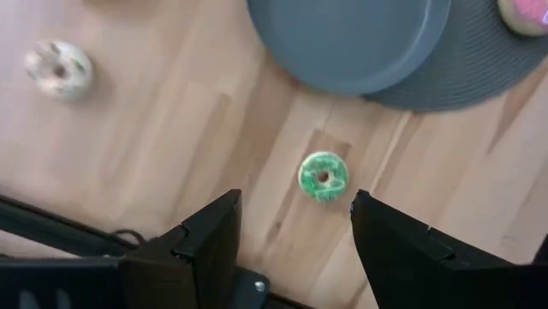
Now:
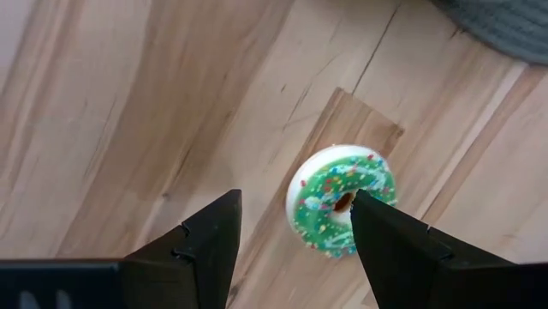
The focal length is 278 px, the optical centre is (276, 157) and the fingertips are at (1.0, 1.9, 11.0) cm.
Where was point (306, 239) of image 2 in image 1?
[309, 192]
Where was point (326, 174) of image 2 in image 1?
[312, 162]
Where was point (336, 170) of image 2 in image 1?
[316, 160]
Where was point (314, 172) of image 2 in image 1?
[308, 161]
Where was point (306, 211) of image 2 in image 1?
[306, 178]
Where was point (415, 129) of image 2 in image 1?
[358, 144]
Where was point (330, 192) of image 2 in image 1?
[314, 169]
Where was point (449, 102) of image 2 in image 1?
[373, 131]
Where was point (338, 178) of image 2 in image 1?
[317, 163]
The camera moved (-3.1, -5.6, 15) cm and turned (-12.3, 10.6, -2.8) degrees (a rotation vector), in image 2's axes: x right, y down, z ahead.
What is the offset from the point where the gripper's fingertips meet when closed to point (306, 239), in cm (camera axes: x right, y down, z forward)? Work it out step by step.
Match in image 1: (309, 192)
Lens distortion: small
Corrected for the turn = (309, 192) rotated by (12.3, -10.6, 2.8) degrees = (257, 132)
Parallax in y = 132 − 239 = -107 px
Pixels from centre = 132 − 157 = -25 px
Depth = (focal length × move down − pixels from centre × move ahead) ÷ parallax = (278 × (-5.6) − (-25) × 15) ÷ (-107) = (-1556.8 − (-375)) ÷ (-107) = -1181.8 ÷ (-107) = 11.0 cm
Right of the camera = (x − centre x) × depth ÷ focal length = (306 − 276) × 11.0 ÷ 278 = 1.2 cm
Down from the camera = (y − centre y) × depth ÷ focal length = (239 − 157) × 11.0 ÷ 278 = 3.2 cm
Offset = (right, down, depth) − fingertips = (1.2, 3.2, 11.0) − (1.0, 1.9, 11.0) = (0.2, 1.3, 0.0) cm
Between the fingers? maybe
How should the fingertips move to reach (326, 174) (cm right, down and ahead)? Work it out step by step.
Match in image 1: (312, 162)
Lens distortion: small
Corrected for the turn = (312, 162) rotated by (12.3, -10.6, 2.8) degrees = (262, 102)
Parallax in y = 102 − 174 = -72 px
Pixels from centre = 102 − 157 = -55 px
Depth = (focal length × move down − pixels from centre × move ahead) ÷ parallax = (278 × (-5.6) − (-55) × 15) ÷ (-72) = (-1556.8 − (-825)) ÷ (-72) = -731.8 ÷ (-72) = 10.2 cm
Right of the camera = (x − centre x) × depth ÷ focal length = (326 − 276) × 10.2 ÷ 278 = 1.8 cm
Down from the camera = (y − centre y) × depth ÷ focal length = (174 − 157) × 10.2 ÷ 278 = 0.6 cm
Offset = (right, down, depth) − fingertips = (1.8, 0.6, 10.2) − (1.0, 1.9, 11.0) = (0.8, -1.3, -0.8) cm
Between the fingers? maybe
